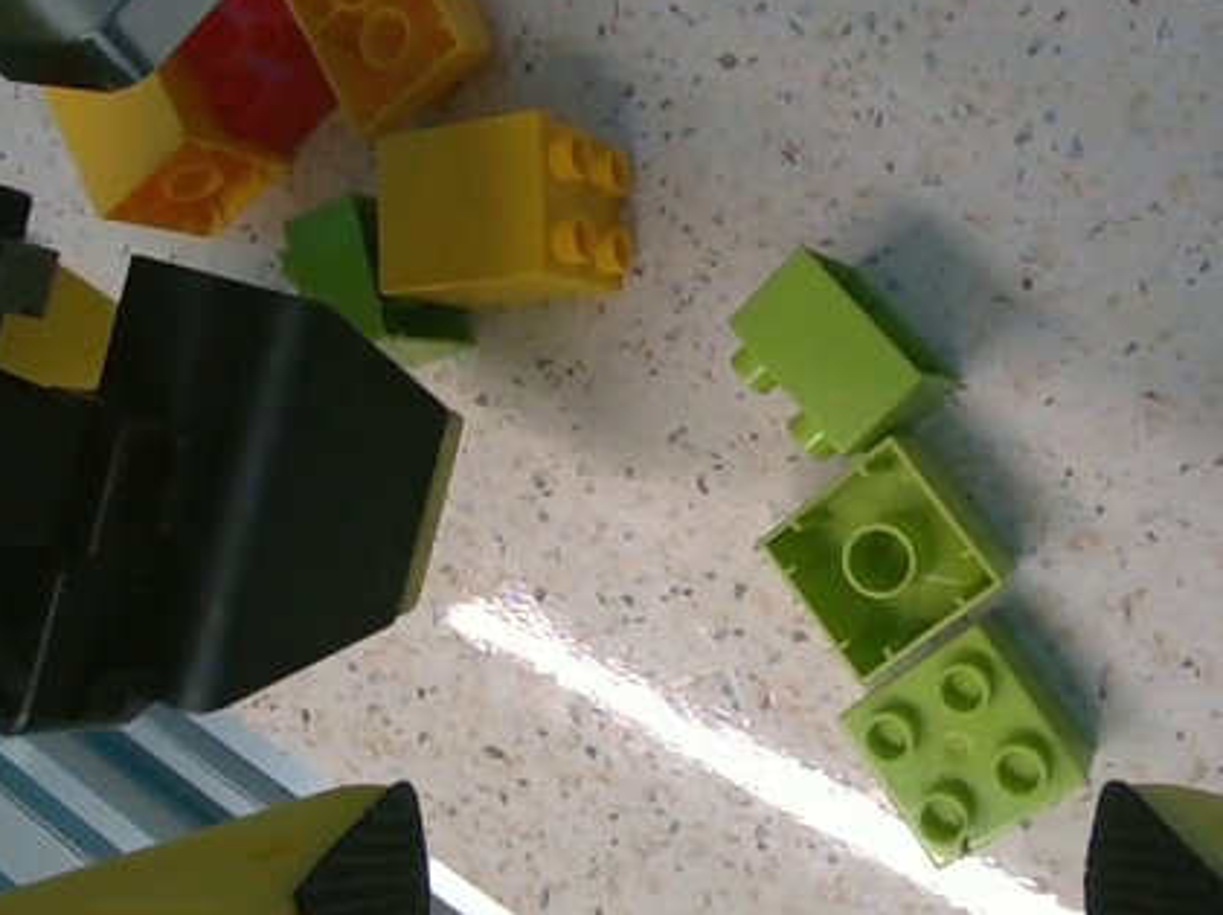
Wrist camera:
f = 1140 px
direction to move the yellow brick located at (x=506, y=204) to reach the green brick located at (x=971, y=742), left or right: right
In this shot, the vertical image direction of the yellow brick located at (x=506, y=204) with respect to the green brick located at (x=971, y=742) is up.
